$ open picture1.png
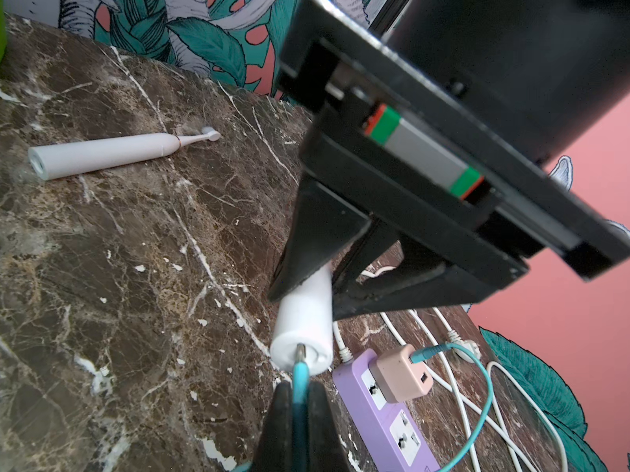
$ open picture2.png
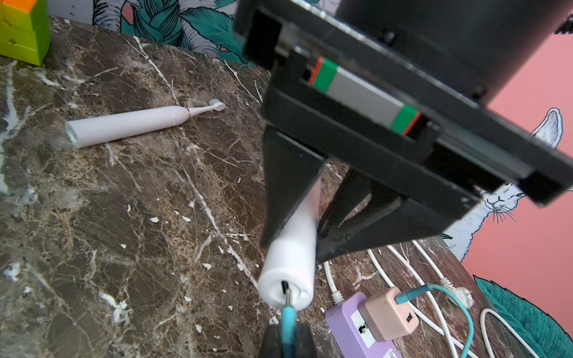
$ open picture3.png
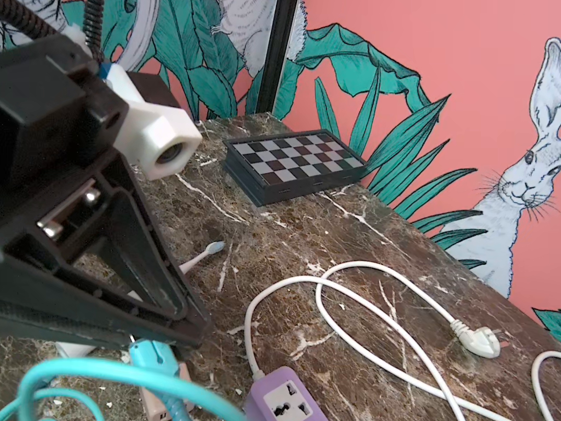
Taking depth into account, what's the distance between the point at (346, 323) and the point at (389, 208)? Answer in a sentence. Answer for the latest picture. Taking depth into account, the point at (346, 323) and the point at (389, 208) are 0.29 m apart.
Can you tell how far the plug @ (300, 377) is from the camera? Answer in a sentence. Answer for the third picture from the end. The distance between the lens and the plug @ (300, 377) is 0.09 m.
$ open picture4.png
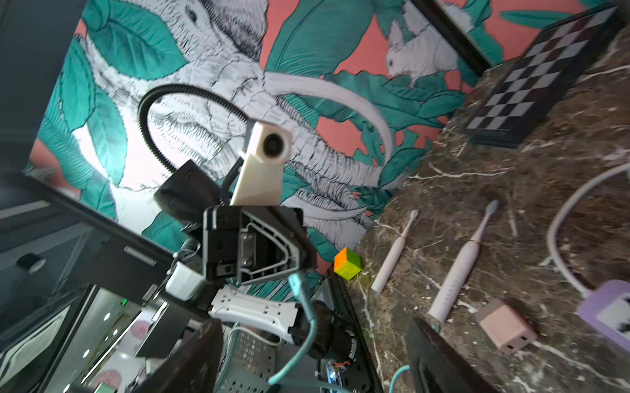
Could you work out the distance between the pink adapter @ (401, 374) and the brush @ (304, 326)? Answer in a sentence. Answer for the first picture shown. The segment joining the pink adapter @ (401, 374) and the brush @ (304, 326) has a length of 0.20 m.
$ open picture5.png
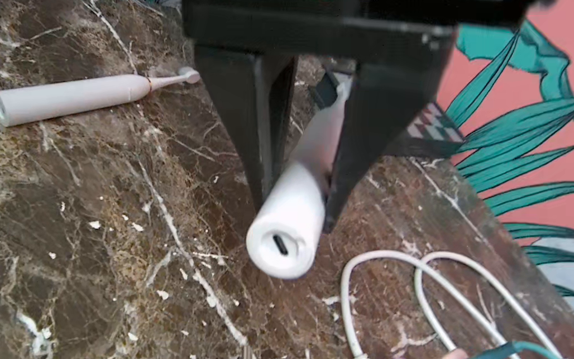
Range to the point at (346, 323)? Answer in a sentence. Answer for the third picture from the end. The distance between the lens and the point at (346, 323) is 0.42 m.
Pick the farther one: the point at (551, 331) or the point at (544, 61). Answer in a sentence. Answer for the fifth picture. Checking the point at (551, 331) against the point at (544, 61), the farther from the camera turns out to be the point at (544, 61).
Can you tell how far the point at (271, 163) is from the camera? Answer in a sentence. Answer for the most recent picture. The picture puts the point at (271, 163) at a depth of 0.15 m.
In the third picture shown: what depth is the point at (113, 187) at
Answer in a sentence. The distance between the lens and the point at (113, 187) is 0.14 m.
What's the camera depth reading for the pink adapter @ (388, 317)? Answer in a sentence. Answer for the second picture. The distance from the camera to the pink adapter @ (388, 317) is 0.24 m.
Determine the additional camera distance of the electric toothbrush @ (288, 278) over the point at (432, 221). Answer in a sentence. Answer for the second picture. Behind the point at (432, 221), at a greater camera distance, sits the electric toothbrush @ (288, 278), by 0.02 m.
